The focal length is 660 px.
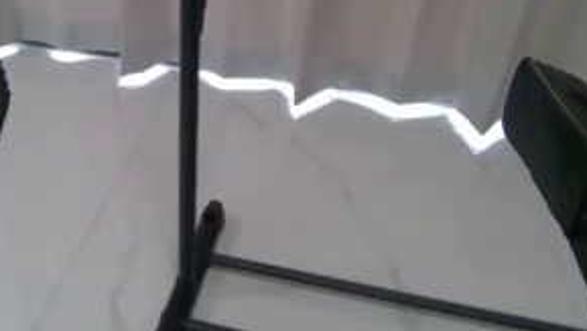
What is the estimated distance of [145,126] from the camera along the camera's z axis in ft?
4.493

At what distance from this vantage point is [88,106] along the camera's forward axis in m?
1.401

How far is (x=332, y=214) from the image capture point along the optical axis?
4.066 feet

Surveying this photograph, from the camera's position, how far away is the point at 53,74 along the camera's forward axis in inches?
58.15

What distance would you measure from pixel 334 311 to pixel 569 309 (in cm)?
37.9

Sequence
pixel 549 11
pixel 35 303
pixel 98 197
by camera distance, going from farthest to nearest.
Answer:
pixel 549 11, pixel 98 197, pixel 35 303

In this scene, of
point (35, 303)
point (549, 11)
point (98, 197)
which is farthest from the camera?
point (549, 11)

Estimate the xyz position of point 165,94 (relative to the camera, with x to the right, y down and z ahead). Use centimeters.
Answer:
(-28.9, -16.0, 146.0)

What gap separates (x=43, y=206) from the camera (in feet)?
3.769

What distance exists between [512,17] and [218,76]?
0.643 metres

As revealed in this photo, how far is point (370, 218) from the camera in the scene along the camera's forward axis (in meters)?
1.243

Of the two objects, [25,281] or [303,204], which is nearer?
[25,281]

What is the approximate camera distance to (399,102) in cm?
152.3

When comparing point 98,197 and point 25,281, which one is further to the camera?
point 98,197

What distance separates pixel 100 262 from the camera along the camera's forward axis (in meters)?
1.062

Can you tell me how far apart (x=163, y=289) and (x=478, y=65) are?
829mm

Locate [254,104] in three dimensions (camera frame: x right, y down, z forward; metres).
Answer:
(-0.089, -0.138, 1.486)

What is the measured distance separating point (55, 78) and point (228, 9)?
1.417ft

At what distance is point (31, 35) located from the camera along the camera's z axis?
5.046 feet

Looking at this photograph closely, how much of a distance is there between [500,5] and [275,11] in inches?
18.13

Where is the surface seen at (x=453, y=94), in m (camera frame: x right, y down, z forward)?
(0.353, -0.162, 1.525)

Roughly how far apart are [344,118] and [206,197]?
1.345 ft
